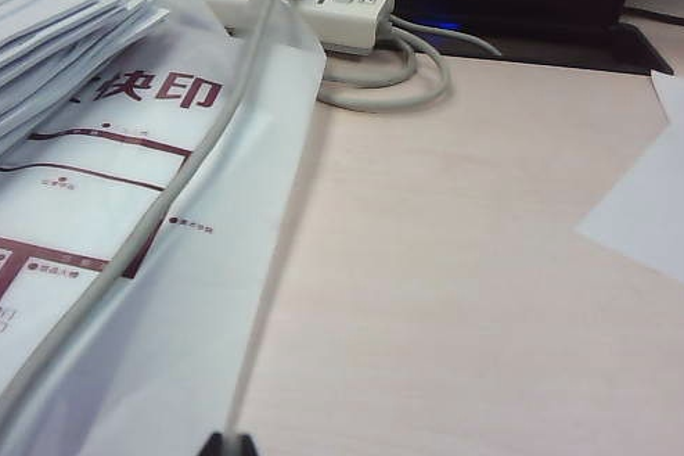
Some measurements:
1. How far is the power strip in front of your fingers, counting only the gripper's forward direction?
42.8 centimeters
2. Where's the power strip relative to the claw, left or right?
right
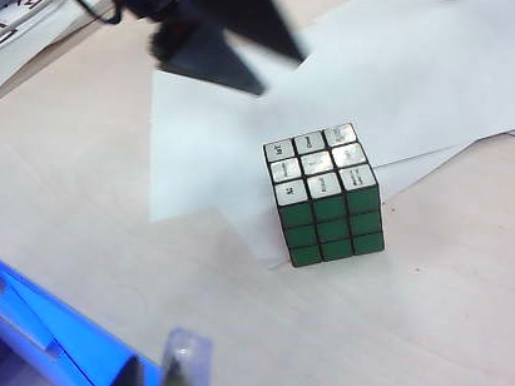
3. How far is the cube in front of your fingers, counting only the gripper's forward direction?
20.4 centimeters
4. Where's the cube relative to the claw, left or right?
right
